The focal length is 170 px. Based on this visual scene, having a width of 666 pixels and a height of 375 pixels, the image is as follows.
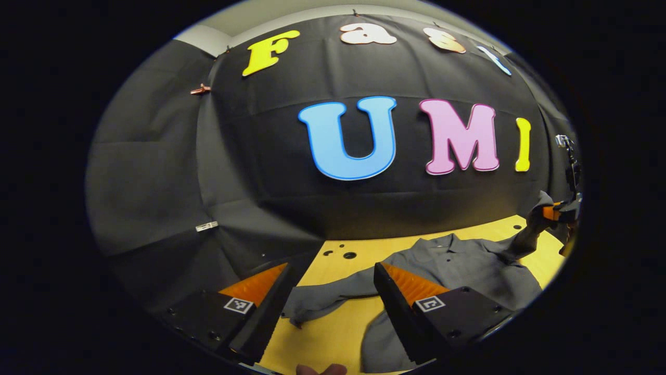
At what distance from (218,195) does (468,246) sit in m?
1.034

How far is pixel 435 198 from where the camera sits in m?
0.547

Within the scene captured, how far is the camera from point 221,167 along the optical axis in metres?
0.582

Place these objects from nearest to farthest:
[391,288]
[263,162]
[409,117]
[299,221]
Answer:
[391,288] → [409,117] → [263,162] → [299,221]

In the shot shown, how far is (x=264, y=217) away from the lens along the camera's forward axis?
0.669 meters

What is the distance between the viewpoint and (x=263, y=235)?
2.148ft

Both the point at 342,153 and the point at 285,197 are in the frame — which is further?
the point at 285,197

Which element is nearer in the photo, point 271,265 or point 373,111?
point 373,111

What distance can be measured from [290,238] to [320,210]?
218 millimetres

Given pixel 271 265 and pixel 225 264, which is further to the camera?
pixel 271 265

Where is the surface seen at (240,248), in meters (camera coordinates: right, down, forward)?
(-0.393, 0.276, 0.592)

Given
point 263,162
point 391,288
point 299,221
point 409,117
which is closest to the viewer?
point 391,288

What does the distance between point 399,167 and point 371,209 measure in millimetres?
209

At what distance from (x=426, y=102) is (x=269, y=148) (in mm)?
611

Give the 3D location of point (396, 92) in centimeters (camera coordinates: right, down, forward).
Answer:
(22.2, -38.6, 45.2)

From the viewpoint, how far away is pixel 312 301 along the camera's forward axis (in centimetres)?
35.7

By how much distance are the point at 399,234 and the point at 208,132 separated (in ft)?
3.209

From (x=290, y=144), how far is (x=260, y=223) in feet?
1.287

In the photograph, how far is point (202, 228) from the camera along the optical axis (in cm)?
47.6

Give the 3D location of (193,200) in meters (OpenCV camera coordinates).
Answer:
(-0.537, 0.041, 0.476)

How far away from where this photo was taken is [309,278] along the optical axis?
0.495m

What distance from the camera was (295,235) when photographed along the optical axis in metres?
0.716

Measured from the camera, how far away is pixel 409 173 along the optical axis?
53.6 cm
